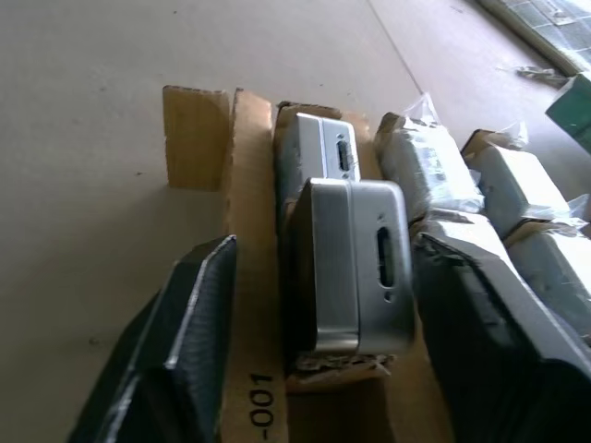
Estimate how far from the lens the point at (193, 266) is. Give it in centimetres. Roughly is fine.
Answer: 8
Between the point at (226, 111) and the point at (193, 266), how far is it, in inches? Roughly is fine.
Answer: 3
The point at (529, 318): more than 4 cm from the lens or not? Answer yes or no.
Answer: Yes.
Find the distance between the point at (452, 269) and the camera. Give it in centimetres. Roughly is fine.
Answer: 8
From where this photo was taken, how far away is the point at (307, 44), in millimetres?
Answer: 250
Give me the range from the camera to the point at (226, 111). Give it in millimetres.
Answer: 132
